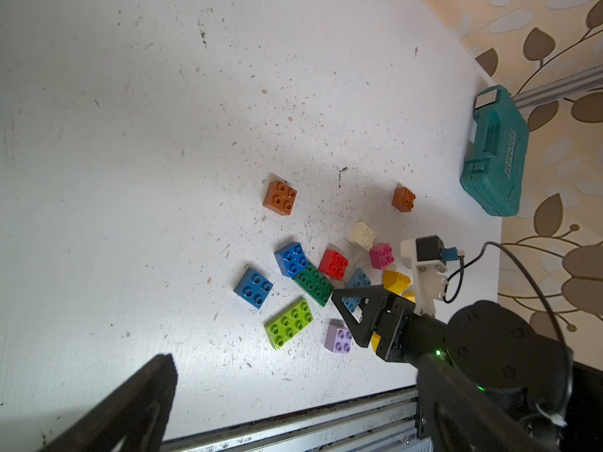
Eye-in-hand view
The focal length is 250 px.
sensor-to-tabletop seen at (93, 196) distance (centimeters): 22.5
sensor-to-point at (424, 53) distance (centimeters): 50.8
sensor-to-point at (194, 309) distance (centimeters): 27.0
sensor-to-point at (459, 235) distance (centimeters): 57.3
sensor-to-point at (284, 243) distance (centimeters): 33.1
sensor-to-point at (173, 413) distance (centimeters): 25.8
